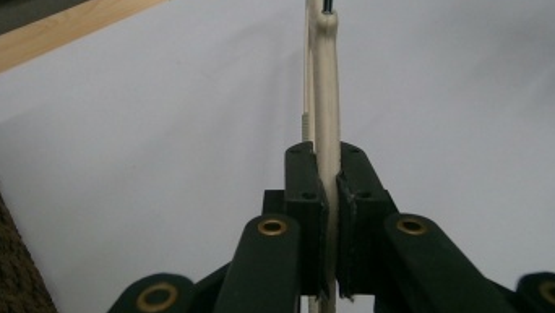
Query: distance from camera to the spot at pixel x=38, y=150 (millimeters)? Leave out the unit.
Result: 273
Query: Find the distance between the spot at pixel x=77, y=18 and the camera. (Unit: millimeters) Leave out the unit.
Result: 403
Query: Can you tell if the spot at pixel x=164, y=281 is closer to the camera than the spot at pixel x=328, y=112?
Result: Yes
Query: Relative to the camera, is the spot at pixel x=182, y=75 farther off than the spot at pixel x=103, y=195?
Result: Yes
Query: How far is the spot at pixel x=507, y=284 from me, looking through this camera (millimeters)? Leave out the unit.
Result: 209
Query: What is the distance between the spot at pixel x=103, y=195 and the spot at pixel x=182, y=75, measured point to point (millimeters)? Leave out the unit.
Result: 127
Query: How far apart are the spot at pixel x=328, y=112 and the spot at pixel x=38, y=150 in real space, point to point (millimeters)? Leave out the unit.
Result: 268
